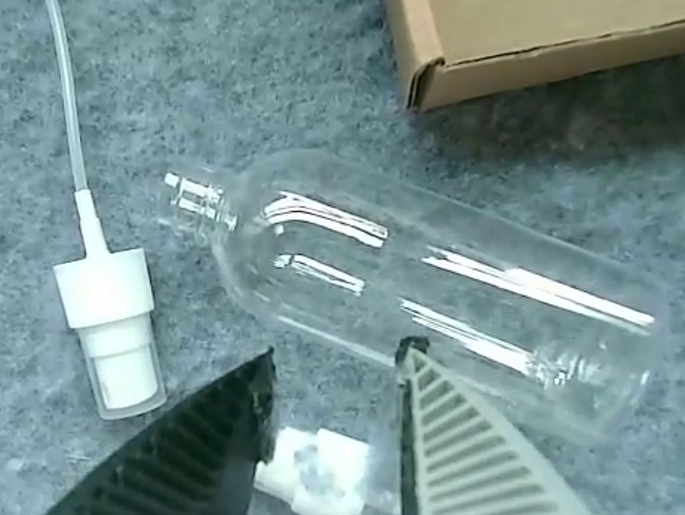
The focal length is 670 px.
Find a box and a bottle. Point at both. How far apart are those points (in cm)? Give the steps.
Box: pixel (498, 6), depth ≈ 16.4 cm
Bottle: pixel (350, 256), depth ≈ 17.4 cm
Difference in the image plane ≈ 7.0 cm
Depth difference = 17.4 - 16.4 = 1.0 cm
Distance = √(difference in the image plane² + depth difference²) = √(7.0² + 1.0²) = 7.1 cm
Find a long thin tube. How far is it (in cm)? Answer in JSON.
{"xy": [67, 88], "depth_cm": 17.6}
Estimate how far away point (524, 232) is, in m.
0.168
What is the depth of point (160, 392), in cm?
17.9
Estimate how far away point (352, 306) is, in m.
0.175
